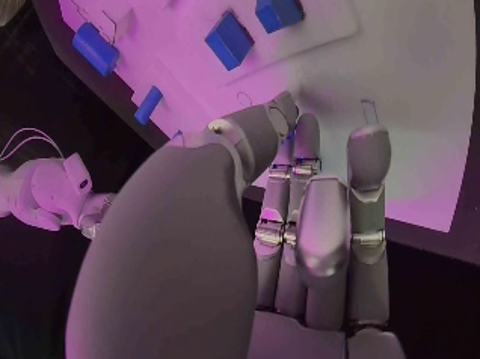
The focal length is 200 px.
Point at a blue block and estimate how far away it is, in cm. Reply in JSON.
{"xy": [228, 39], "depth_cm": 9.6}
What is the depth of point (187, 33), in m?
0.128
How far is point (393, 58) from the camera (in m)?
0.072
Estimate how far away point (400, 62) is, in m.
0.070
